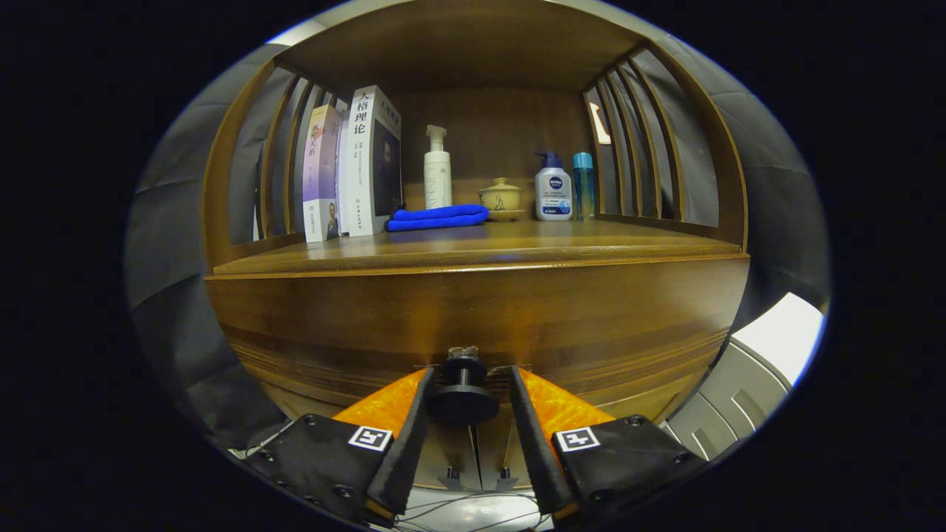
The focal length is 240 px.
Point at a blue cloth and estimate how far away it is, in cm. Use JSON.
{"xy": [437, 216], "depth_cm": 30.3}
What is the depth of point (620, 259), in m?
0.124
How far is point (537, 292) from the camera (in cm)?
12.7
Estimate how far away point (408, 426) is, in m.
0.077
